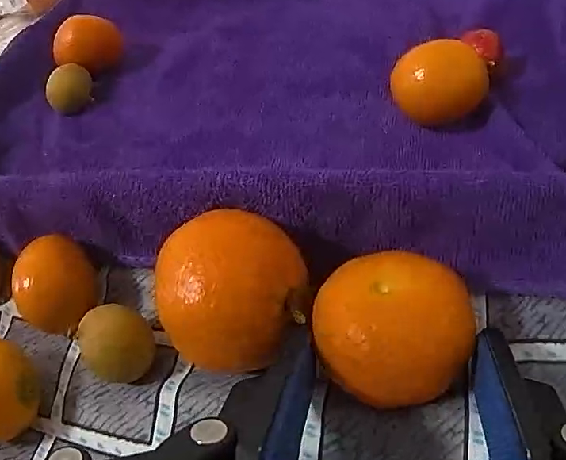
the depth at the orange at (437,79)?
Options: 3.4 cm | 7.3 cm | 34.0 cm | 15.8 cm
15.8 cm
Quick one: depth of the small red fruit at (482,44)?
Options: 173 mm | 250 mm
173 mm
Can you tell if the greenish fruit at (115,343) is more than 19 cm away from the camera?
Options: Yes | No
No
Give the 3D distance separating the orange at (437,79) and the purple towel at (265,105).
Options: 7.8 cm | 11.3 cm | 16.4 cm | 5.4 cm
7.8 cm
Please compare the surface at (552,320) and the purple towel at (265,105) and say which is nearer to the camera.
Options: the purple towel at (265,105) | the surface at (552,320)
the surface at (552,320)
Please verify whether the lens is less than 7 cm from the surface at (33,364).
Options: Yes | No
No
